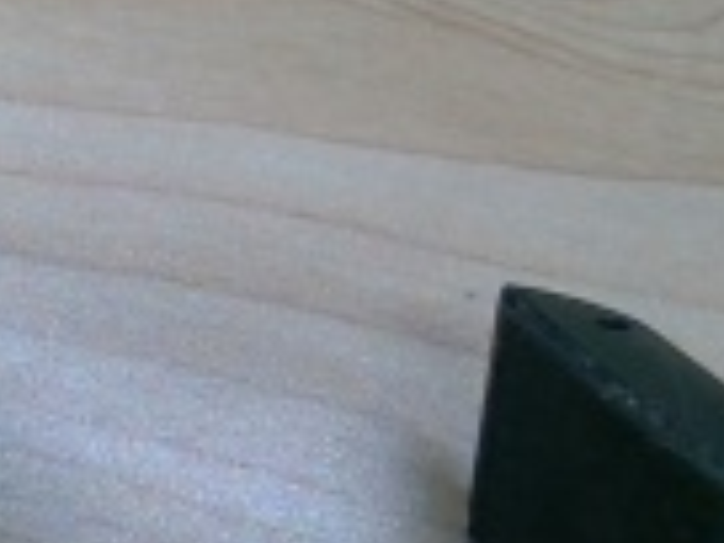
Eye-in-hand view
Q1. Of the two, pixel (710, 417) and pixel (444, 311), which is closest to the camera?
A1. pixel (710, 417)

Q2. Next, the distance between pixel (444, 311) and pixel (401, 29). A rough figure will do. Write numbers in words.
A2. thirty-nine millimetres

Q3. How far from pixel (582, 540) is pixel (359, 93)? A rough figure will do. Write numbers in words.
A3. sixty-nine millimetres

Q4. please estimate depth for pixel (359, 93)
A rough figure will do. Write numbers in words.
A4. one hundred forty-one millimetres

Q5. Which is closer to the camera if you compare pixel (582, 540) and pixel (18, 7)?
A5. pixel (582, 540)

